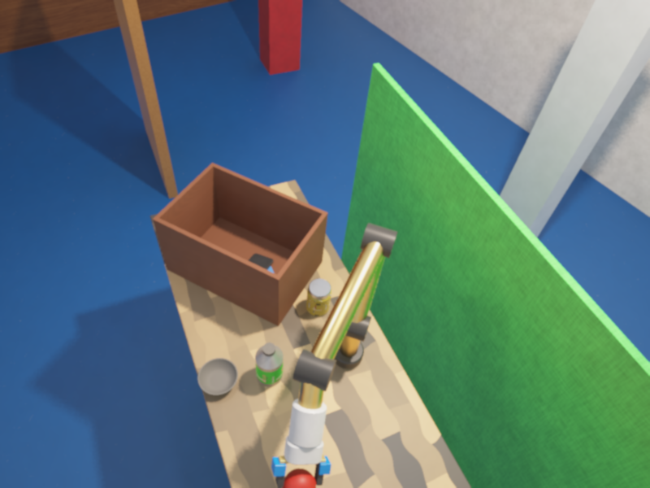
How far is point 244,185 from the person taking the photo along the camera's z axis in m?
1.416

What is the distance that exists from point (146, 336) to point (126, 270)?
0.385 m

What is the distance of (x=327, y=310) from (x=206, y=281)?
0.348 meters

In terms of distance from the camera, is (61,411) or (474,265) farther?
(61,411)

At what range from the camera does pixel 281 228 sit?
147.5 cm

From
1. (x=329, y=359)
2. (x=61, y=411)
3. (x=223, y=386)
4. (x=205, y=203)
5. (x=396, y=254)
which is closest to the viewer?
(x=329, y=359)

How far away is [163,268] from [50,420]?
0.781m

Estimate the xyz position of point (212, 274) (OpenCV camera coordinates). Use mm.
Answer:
(-304, 82, 1332)

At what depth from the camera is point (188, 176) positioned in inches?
109.24

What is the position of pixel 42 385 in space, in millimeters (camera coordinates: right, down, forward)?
(-1120, 562, 1956)

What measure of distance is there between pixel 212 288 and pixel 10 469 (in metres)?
1.112

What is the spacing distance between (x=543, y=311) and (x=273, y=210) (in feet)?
2.491

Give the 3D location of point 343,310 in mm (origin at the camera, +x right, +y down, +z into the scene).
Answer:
(37, 135, 1005)

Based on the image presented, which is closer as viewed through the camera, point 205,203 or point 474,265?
point 474,265

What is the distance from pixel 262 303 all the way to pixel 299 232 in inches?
9.91

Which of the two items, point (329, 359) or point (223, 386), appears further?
point (223, 386)

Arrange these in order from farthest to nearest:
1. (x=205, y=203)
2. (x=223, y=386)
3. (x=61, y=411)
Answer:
(x=61, y=411) > (x=205, y=203) > (x=223, y=386)

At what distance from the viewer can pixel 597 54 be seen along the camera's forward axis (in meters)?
1.763

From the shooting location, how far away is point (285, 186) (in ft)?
5.607

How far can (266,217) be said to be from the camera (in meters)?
1.470

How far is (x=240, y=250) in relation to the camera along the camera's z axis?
1512 millimetres

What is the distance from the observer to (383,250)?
1084 millimetres

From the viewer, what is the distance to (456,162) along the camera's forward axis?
1.263 metres
